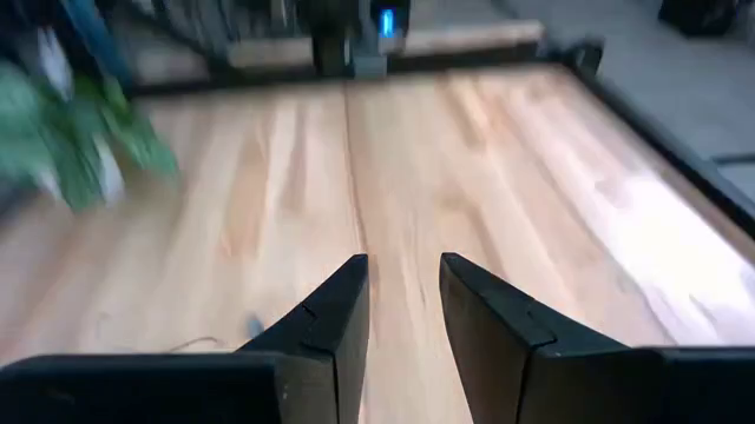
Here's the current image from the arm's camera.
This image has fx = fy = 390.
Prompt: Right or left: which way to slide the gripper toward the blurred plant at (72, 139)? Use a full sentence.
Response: With the gripper as reference, the blurred plant at (72, 139) sits to the left.

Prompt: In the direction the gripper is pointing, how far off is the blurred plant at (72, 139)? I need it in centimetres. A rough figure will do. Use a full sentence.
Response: Along where the gripper points, the separation between its tips and the blurred plant at (72, 139) is 26 centimetres.

